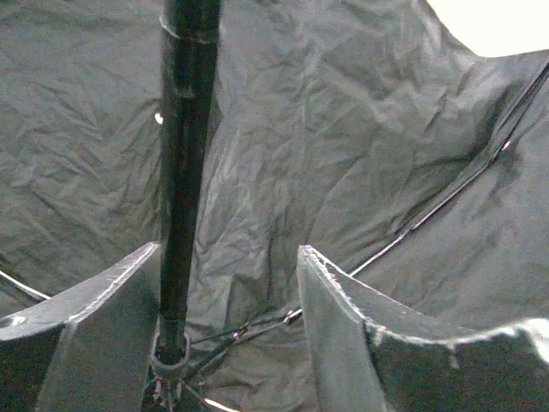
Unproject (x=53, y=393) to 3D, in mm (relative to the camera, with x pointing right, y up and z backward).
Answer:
(-37, -32, -59)

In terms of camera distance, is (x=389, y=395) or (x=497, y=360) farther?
(x=389, y=395)

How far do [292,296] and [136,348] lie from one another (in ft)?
0.838

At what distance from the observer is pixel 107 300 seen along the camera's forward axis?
0.084 meters

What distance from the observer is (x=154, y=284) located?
12.0 cm

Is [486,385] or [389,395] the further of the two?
[389,395]

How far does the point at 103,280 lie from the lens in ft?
0.326

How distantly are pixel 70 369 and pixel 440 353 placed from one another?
60 mm

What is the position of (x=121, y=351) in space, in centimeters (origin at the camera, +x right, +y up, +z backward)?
(-3.8, -3.6, -8.9)

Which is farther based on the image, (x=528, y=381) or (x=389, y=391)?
(x=389, y=391)

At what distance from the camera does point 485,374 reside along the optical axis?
0.037 metres

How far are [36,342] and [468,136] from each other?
433mm

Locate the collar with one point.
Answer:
(171, 350)

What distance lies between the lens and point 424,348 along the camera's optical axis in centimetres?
4.6

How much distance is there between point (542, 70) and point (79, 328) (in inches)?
19.13

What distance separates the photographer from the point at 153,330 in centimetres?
12.0

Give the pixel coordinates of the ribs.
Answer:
[444, 201]

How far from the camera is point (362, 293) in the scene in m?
0.095

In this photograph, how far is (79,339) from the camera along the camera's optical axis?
0.067 m
